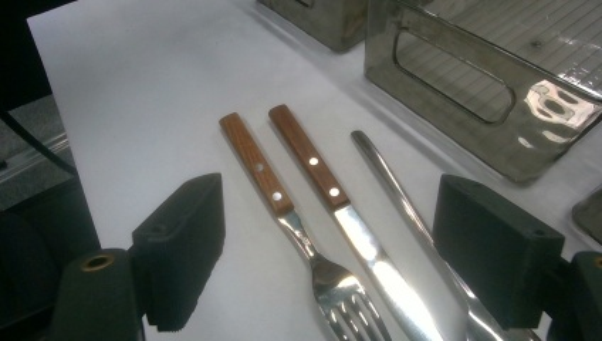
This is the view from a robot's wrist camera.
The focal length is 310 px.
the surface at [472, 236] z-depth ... 8.2cm.
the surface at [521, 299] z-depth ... 6.8cm.
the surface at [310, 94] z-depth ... 25.8cm.
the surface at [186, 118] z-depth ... 25.8cm.
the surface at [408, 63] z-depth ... 26.1cm.
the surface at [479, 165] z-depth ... 20.4cm.
